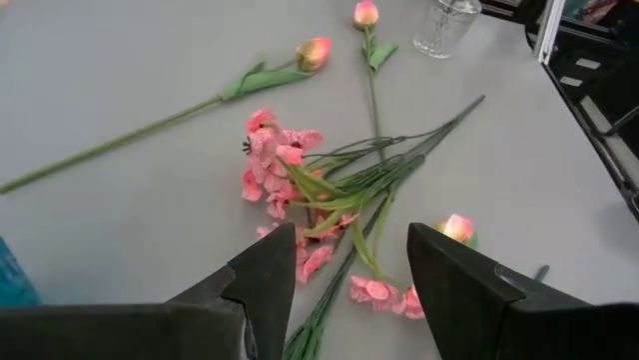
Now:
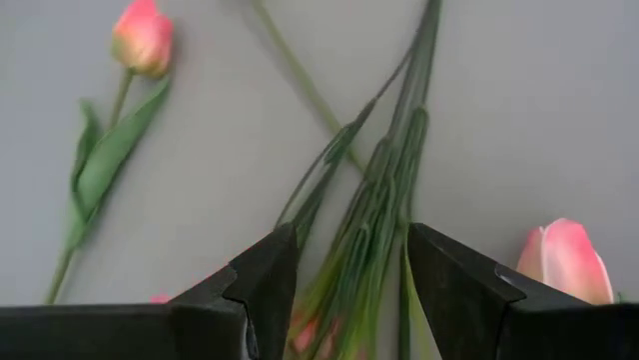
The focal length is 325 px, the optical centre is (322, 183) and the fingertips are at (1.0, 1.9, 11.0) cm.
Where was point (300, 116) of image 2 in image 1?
[366, 123]
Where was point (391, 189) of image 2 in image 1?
[391, 173]
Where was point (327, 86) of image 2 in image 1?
[386, 121]
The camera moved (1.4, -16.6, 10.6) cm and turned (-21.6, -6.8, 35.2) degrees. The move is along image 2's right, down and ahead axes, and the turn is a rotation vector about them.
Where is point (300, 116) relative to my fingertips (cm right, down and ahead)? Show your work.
Same point in image 1: (366, 123)
Lens distortion: small
Without the rotation = (366, 123) rotated by (21.6, 6.8, -35.2) degrees = (322, -46)
Shift in y = -46 − 116 = -162 px
Pixels from centre = -46 − 183 = -229 px
Depth = (focal length × move down − pixels from centre × move ahead) ÷ shift = (325 × (-16.6) − (-229) × 10.6) ÷ (-162) = (-5395 − (-2427.4)) ÷ (-162) = -2967.6 ÷ (-162) = 18.3 cm
Right of the camera = (x − centre x) × depth ÷ focal length = (300 − 322) × 18.3 ÷ 325 = -1.2 cm
Down from the camera = (y − centre y) × depth ÷ focal length = (116 − 183) × 18.3 ÷ 325 = -3.8 cm
From the fingertips = (right, down, depth) − fingertips = (-1.2, -3.8, 18.3) − (1.0, 1.9, 11.0) = (-2.2, -5.7, 7.3) cm
Between the fingers? no
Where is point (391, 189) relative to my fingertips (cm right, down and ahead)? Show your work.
Same point in image 1: (391, 173)
Lens distortion: small
Without the rotation = (391, 173) rotated by (21.6, 6.8, -35.2) degrees = (379, -10)
Shift in y = -10 − 189 = -199 px
Pixels from centre = -10 − 183 = -193 px
Depth = (focal length × move down − pixels from centre × move ahead) ÷ shift = (325 × (-16.6) − (-193) × 10.6) ÷ (-199) = (-5395 − (-2045.8)) ÷ (-199) = -3349.2 ÷ (-199) = 16.8 cm
Right of the camera = (x − centre x) × depth ÷ focal length = (391 − 322) × 16.8 ÷ 325 = 3.6 cm
Down from the camera = (y − centre y) × depth ÷ focal length = (189 − 183) × 16.8 ÷ 325 = 0.3 cm
From the fingertips = (right, down, depth) − fingertips = (3.6, 0.3, 16.8) − (1.0, 1.9, 11.0) = (2.6, -1.6, 5.8) cm
Between the fingers? no
